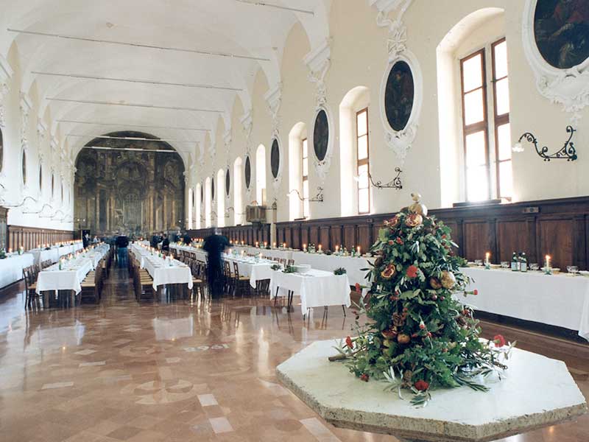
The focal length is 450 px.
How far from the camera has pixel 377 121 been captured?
10.6 meters

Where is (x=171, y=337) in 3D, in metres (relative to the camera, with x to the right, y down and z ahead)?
(-1.70, 1.61, 6.30)

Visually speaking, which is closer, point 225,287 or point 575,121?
point 575,121

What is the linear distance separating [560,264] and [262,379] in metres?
4.44

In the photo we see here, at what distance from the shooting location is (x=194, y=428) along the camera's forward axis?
3.30m

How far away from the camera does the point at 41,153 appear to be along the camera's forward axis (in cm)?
2144

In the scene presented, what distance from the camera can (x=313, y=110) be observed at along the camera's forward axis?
559 inches

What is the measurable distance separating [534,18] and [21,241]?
17238 mm

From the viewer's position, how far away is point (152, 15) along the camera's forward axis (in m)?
16.4

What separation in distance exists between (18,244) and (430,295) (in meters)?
17.5

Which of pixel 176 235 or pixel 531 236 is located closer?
pixel 531 236

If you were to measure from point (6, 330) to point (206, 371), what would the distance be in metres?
4.15

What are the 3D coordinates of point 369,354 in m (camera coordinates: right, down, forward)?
(0.34, 0.62, 2.09)

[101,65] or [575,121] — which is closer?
[575,121]

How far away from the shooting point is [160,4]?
15656mm

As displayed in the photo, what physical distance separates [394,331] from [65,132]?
3160cm

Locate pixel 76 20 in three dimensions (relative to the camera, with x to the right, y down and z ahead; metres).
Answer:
(-7.51, -6.88, 15.62)

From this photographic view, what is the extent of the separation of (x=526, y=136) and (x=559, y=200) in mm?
1150

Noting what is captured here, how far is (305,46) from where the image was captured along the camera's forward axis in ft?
48.7

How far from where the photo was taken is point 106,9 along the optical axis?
1555 cm

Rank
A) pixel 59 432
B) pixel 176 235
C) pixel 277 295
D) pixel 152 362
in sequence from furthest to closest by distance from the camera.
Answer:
pixel 176 235, pixel 277 295, pixel 152 362, pixel 59 432

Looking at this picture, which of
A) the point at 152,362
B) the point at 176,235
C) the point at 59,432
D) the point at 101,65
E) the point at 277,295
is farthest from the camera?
the point at 176,235

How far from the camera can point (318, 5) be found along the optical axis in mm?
12953
